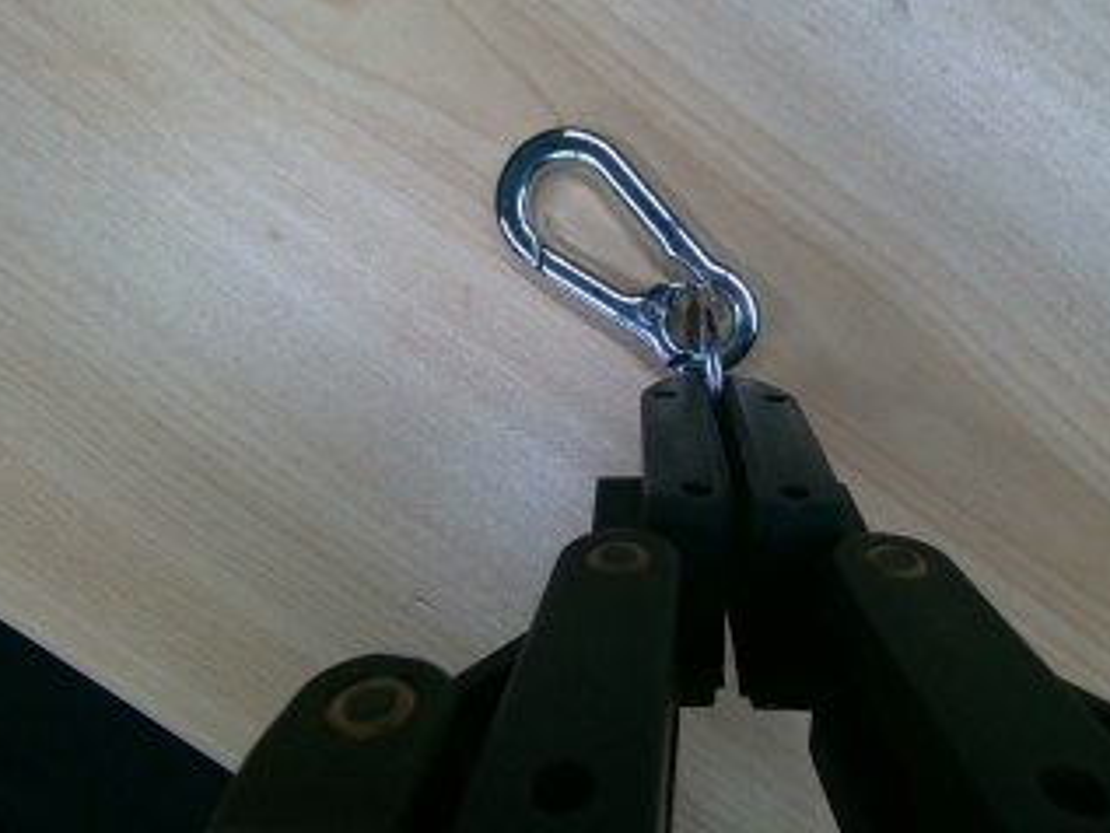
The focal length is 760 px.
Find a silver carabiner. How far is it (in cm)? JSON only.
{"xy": [639, 313], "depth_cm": 12.3}
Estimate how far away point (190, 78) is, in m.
0.126
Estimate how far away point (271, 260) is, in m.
0.130
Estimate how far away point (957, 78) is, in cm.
11.8
